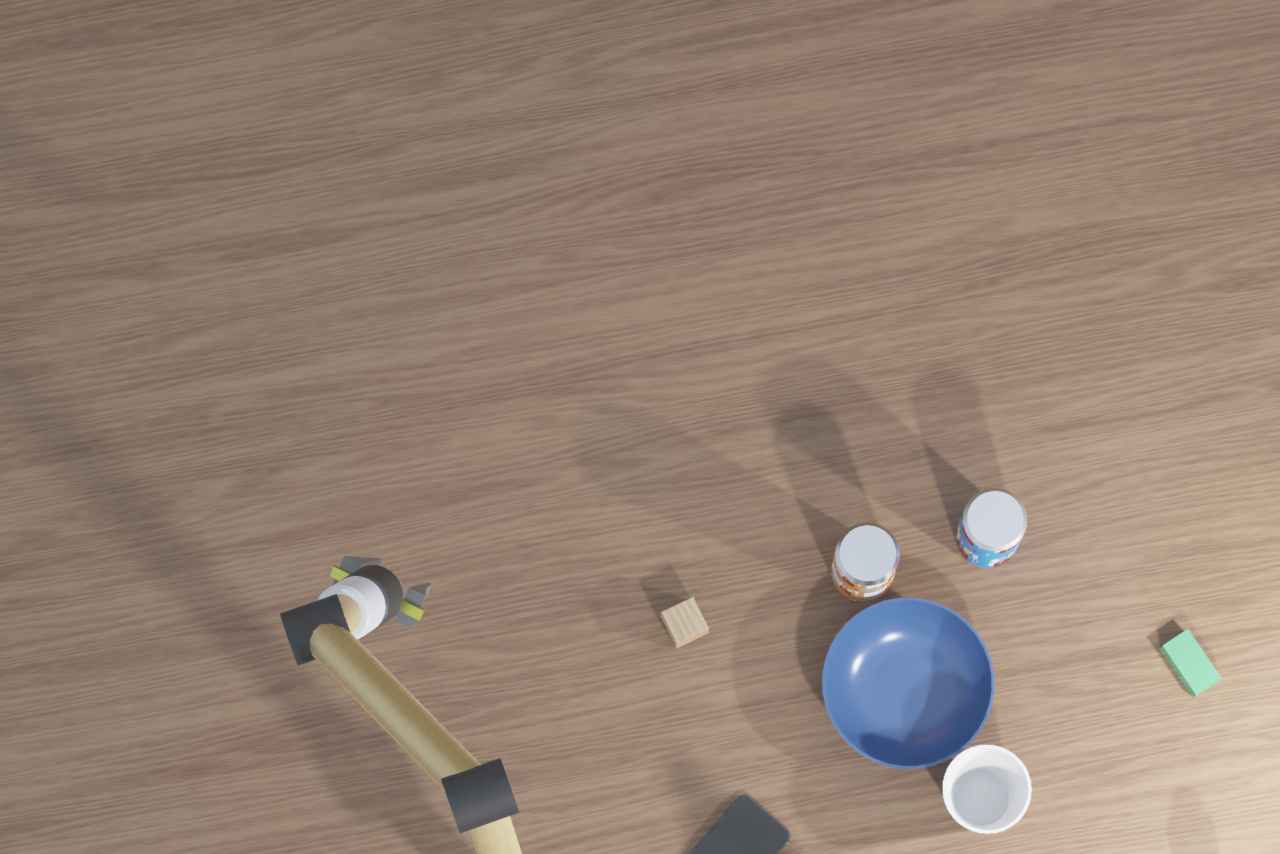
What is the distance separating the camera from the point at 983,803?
500.1cm

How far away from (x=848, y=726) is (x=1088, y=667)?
262 mm

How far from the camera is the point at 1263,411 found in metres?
5.080

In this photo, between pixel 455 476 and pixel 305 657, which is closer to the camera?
pixel 305 657

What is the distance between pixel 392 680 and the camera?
4.392 metres

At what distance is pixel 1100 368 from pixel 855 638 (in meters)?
0.394

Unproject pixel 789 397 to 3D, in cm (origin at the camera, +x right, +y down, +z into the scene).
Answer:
(15.8, -3.1, 508.3)

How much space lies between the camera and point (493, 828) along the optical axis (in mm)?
4332

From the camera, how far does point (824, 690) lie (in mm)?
4975

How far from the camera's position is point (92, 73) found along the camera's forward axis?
202.67 inches

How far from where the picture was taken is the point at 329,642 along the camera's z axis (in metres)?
4.439

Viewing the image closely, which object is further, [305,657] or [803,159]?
[803,159]

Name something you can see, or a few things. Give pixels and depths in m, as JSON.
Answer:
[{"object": "bowl", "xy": [908, 683], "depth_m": 5.024}, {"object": "cup", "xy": [987, 789], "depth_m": 5.004}]

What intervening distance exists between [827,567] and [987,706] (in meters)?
0.228

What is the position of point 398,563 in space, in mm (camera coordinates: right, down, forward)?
(-254, 144, 5051)

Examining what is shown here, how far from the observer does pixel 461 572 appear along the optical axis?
5.050m

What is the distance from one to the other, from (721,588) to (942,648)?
240 millimetres
